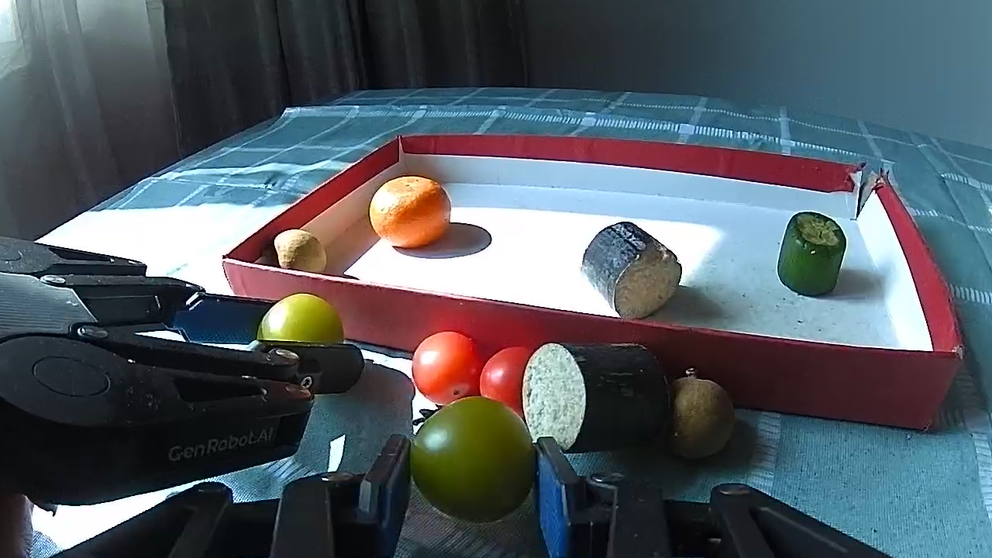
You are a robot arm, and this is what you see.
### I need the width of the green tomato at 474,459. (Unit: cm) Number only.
2.9

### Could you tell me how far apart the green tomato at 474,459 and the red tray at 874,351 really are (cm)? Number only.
13.4

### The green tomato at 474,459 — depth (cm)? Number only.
12.6

